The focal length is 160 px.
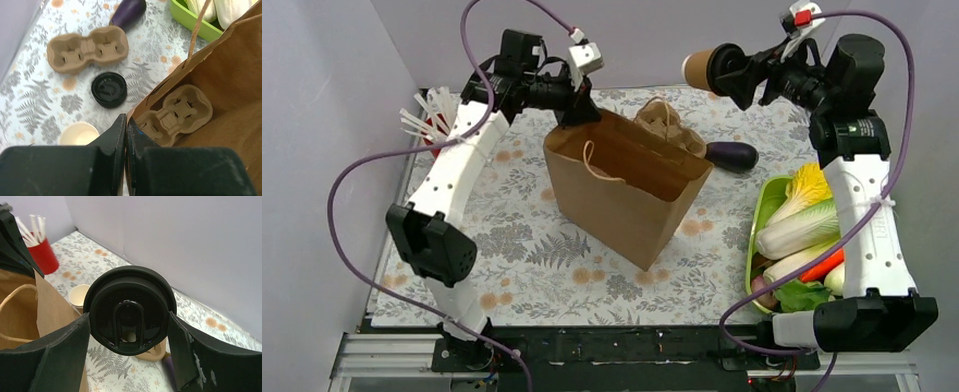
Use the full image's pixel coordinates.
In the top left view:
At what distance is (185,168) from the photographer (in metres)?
0.031

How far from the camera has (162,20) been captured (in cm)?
52.5

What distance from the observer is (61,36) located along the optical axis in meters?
0.430

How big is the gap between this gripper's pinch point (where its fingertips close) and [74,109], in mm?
334

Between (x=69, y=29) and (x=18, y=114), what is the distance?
299 mm

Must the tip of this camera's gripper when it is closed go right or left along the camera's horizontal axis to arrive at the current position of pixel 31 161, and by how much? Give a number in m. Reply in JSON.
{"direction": "left", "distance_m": 0.018}

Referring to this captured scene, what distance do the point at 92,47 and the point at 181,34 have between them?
11.37 inches

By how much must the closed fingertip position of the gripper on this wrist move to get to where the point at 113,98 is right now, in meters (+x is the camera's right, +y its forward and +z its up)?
(-0.034, 0.258, 0.019)

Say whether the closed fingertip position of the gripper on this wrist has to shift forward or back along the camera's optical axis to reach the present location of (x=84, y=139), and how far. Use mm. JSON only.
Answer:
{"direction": "forward", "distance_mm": 186}

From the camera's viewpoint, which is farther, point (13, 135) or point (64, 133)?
point (13, 135)

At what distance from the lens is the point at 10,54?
0.480m

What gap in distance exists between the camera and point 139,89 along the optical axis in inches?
18.43

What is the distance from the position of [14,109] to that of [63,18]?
0.317 meters

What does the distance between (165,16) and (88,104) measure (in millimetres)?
381

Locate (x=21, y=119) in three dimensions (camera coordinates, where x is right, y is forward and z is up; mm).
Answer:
(-292, 439, -56)

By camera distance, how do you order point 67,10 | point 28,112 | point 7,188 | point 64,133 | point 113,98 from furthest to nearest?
point 67,10
point 28,112
point 113,98
point 64,133
point 7,188

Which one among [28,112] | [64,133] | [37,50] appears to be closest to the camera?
[64,133]

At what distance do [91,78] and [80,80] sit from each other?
3.1cm

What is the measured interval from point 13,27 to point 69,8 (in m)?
0.178

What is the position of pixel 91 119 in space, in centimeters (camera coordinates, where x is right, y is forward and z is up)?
(-10.0, 44.4, -5.5)

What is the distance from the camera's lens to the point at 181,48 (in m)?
0.503

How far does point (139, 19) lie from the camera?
1.621 feet

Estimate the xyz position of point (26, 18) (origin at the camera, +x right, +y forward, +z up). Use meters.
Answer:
(-0.320, 0.501, 0.256)

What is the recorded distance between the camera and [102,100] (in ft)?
1.295

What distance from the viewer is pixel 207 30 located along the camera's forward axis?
450 millimetres

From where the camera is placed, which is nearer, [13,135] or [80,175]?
[80,175]
